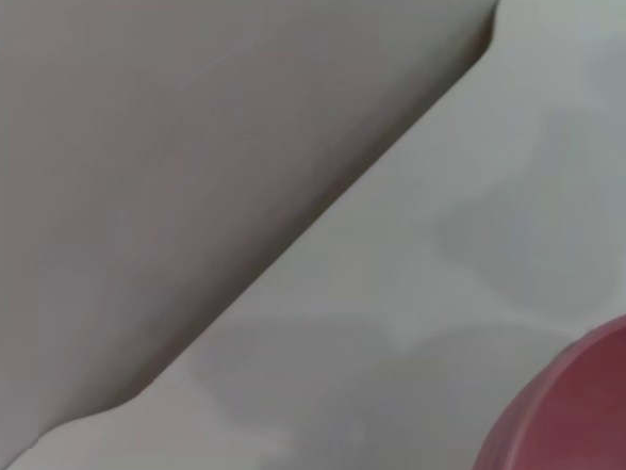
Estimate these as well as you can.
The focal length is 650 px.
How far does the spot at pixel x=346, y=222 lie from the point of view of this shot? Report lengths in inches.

Roughly 15.2 in from the viewpoint.

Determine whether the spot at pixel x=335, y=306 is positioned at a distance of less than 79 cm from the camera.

yes

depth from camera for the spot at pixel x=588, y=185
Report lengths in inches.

Estimated at 14.6 in.

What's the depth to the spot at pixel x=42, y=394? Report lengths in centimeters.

Around 33.7 cm.

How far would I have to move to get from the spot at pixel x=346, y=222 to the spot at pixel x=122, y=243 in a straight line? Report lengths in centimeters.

Approximately 13.4 cm.

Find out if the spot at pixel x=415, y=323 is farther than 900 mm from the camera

no

